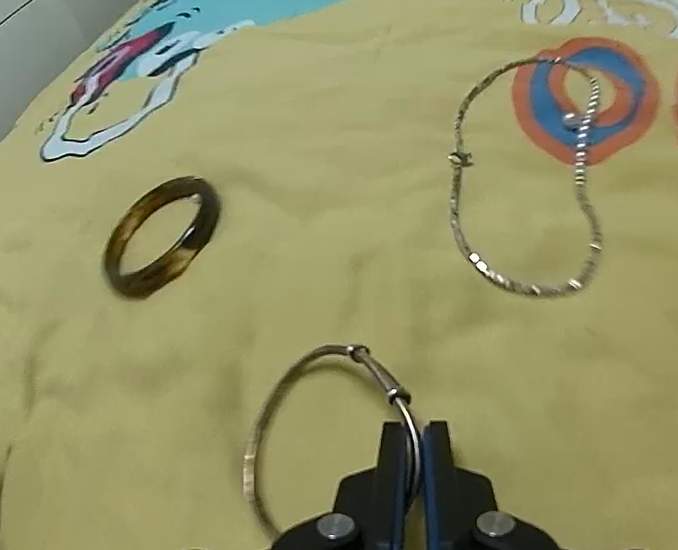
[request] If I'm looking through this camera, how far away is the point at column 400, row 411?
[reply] It's about 0.133 metres away.
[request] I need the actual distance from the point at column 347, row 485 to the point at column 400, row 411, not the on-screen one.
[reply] Roughly 0.046 metres in a straight line.
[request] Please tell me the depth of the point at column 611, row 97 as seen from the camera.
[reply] Its depth is about 0.197 metres.
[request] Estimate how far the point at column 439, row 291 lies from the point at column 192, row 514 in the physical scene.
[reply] Just about 0.121 metres.
